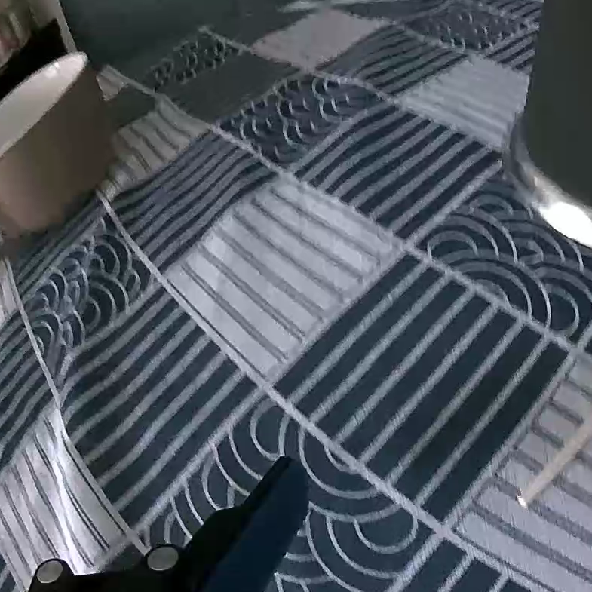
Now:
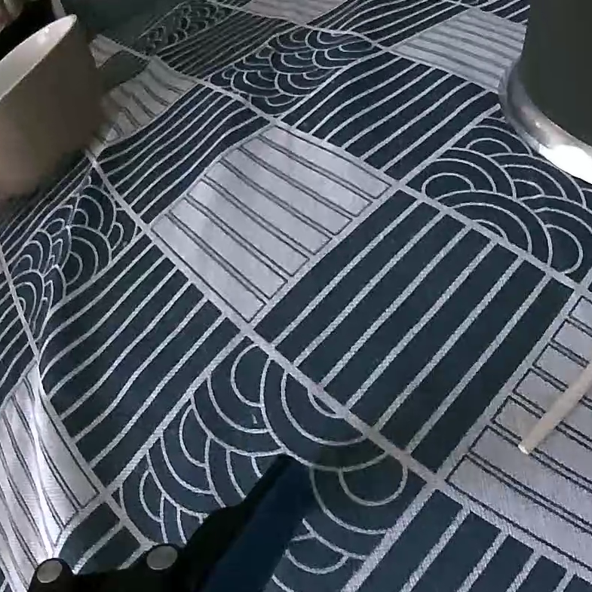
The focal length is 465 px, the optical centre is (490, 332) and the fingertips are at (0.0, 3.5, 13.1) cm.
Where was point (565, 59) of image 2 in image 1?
[567, 113]
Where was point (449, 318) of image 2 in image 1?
[455, 379]
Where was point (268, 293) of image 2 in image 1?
[283, 351]
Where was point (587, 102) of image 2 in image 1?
[587, 156]
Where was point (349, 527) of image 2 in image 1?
[364, 570]
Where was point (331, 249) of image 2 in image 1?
[343, 310]
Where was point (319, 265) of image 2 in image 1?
[332, 326]
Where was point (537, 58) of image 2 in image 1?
[539, 114]
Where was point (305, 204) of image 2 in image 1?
[316, 263]
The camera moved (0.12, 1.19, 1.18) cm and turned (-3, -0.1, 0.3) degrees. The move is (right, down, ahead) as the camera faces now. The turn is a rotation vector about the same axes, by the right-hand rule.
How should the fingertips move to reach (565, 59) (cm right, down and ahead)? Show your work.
Match in image 1: (567, 113)
Lens distortion: too large to triangulate
Estimated depth: about 14.7 cm
Right of the camera: about 2.8 cm
Down from the camera: about -10.0 cm
Offset = (right, down, depth) - fingertips = (2.8, -10.0, 14.7) - (0.0, 3.5, 13.1) = (2.8, -13.5, 1.6) cm
Between the fingers? no
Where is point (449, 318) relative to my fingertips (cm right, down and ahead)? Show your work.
Match in image 1: (455, 379)
Lens distortion: small
Corrected for the turn = (455, 379) rotated by (3, 0.1, -0.3) degrees = (456, 355)
Shift in y = 355 - 318 = 37 px
Pixels from centre = 355 - 332 = 23 px
Depth = (focal length * move down - pixels from centre * move ahead) / shift = (465 * 1.19 - 23 * 1.18) / 37 = (553.35 - 27.14) / 37 = 526.21 / 37 = 14.2 cm
Right of the camera = (x - centre x) * depth / focal length = (449 - 490) * 14.2 / 465 = -1.3 cm
Down from the camera = (y - centre y) * depth / focal length = (318 - 332) * 14.2 / 465 = -0.4 cm
Offset = (right, down, depth) - fingertips = (-1.3, -0.4, 14.2) - (0.0, 3.5, 13.1) = (-1.3, -3.9, 1.1) cm
Between the fingers? no
